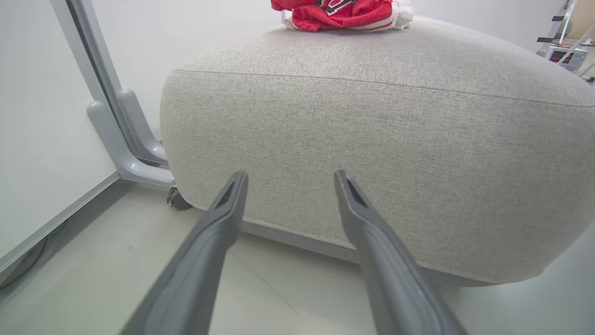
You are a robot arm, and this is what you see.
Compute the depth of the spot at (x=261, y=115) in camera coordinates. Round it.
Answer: 26 centimetres
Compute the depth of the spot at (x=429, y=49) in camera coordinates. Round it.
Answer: 25 centimetres
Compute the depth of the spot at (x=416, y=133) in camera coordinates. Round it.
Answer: 22 centimetres
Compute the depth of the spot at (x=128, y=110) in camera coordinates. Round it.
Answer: 52 centimetres
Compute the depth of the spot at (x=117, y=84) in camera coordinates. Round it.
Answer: 49 centimetres
